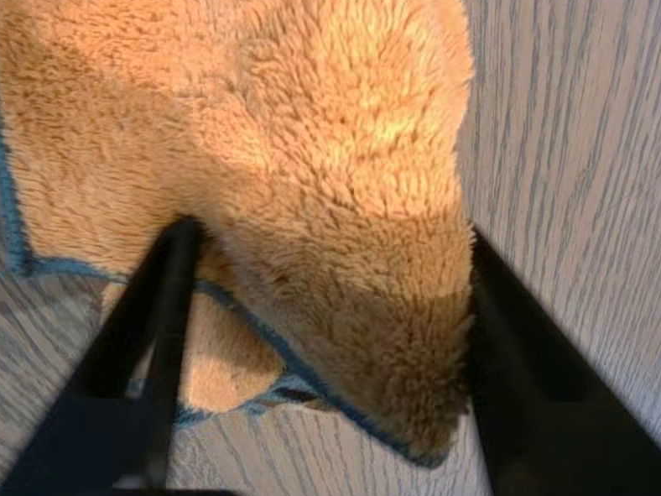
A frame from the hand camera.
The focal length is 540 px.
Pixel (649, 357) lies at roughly 11.7 inches from the camera.
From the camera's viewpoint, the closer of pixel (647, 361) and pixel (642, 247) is pixel (642, 247).
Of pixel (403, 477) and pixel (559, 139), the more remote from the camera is pixel (403, 477).
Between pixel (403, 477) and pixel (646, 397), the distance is 5.9 inches.
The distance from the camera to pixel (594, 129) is 7.0 inches.
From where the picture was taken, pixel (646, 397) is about 12.9 inches away.
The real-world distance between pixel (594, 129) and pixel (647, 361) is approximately 6.9 inches.
